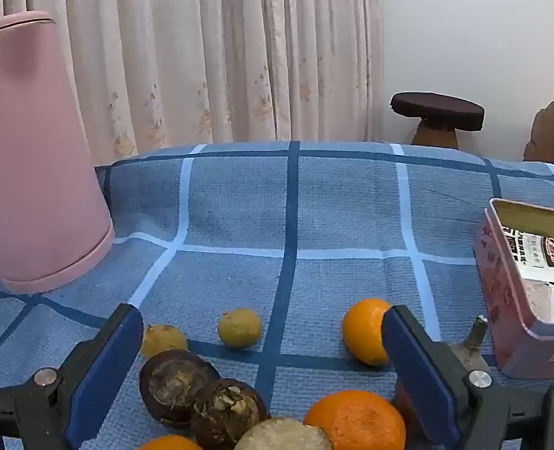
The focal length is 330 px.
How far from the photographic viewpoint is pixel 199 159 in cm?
32.2

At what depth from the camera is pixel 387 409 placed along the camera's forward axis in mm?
122

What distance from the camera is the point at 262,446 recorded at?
0.294 feet

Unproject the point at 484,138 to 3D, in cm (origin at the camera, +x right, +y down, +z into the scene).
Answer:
(158.3, -64.0, 210.8)

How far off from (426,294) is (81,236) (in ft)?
0.92

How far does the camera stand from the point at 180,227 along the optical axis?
311 mm

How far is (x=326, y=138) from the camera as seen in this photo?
189.0 centimetres

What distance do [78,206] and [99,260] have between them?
0.06m

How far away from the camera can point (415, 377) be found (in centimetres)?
8.1

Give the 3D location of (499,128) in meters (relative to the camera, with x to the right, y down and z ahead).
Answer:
(1.669, -0.698, 1.998)

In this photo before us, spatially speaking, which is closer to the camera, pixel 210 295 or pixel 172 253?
pixel 210 295

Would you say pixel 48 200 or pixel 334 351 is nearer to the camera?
pixel 334 351

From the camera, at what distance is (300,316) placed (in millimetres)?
216

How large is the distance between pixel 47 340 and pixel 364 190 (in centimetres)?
29.1

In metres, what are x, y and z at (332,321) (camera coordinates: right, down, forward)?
(0.037, 0.063, 0.211)

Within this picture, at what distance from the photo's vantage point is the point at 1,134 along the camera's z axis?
174 mm

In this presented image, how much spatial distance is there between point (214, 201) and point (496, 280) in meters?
0.25

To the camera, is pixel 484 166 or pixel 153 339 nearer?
pixel 153 339

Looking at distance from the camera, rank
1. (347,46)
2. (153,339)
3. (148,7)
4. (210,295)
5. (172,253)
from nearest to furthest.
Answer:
(153,339)
(210,295)
(172,253)
(148,7)
(347,46)

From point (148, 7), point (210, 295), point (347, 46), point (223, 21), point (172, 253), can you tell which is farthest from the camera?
point (347, 46)

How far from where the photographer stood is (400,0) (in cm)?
192.1

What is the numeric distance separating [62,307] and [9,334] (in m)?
0.05

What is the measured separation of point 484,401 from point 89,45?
1.03 meters
